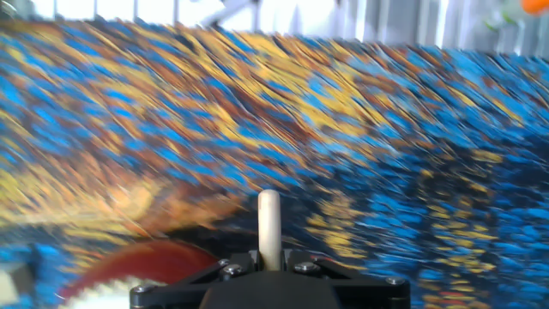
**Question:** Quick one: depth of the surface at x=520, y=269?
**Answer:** 42.0 cm

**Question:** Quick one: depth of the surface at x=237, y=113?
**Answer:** 39.6 cm

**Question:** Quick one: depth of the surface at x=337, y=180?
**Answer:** 40.6 cm

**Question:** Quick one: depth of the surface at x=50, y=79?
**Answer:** 38.9 cm

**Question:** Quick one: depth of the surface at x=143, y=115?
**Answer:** 39.5 cm

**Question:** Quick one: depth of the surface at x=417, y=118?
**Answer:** 39.8 cm

